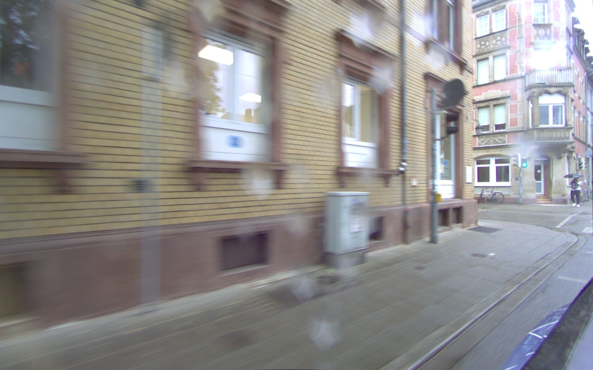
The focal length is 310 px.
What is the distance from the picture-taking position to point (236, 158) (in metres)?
4.45

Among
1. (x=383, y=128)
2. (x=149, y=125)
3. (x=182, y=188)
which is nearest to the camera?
(x=149, y=125)

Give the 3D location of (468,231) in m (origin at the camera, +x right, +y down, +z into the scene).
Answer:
(4.73, 1.30, 8.26)

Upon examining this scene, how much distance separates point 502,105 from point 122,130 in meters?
24.1

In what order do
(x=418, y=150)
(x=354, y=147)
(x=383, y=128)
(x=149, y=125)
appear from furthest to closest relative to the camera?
(x=418, y=150)
(x=383, y=128)
(x=354, y=147)
(x=149, y=125)

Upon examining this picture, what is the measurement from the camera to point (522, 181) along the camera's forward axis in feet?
64.9

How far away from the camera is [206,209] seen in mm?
3990

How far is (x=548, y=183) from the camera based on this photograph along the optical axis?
20244mm

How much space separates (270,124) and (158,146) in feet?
6.66

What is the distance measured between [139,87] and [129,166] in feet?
2.84

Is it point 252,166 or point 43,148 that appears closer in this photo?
point 43,148

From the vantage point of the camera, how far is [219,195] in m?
4.08

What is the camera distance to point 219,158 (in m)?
3.94

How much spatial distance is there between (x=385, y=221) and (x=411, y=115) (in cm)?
262

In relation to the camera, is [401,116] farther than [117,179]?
Yes

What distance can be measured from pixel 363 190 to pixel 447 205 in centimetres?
349

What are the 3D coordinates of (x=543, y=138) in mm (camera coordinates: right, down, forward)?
(15452, -2523, 18891)

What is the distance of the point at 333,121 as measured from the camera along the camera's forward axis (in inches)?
308

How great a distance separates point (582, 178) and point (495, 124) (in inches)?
305

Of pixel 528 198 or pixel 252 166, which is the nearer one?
pixel 252 166

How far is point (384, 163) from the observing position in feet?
21.8

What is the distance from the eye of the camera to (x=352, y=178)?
589cm

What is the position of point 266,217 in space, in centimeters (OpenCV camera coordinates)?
(-39, 51, 453)
